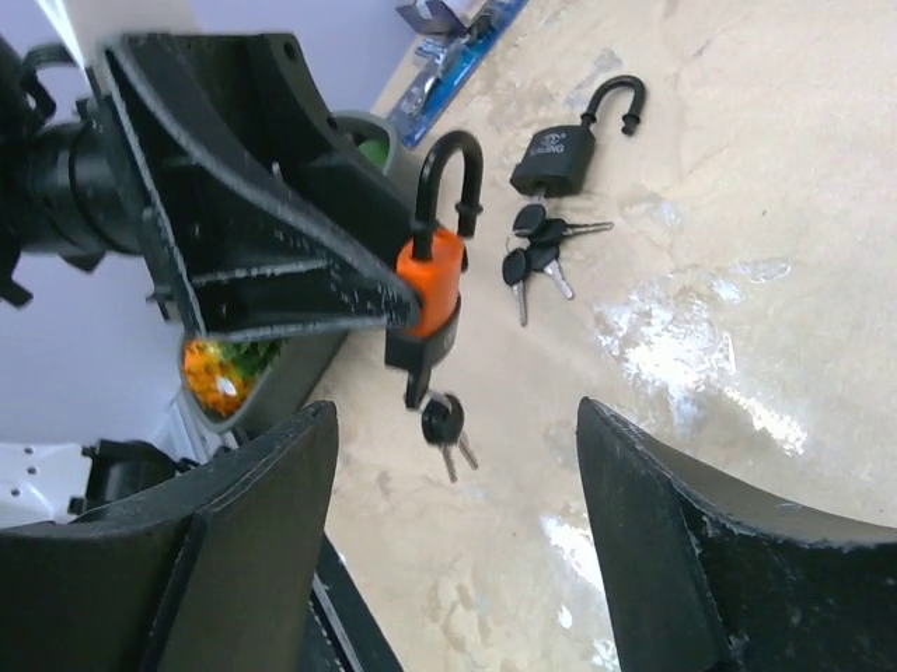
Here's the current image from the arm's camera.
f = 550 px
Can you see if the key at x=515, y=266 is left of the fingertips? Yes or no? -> no
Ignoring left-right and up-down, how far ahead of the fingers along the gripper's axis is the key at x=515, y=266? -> 0.229m ahead.
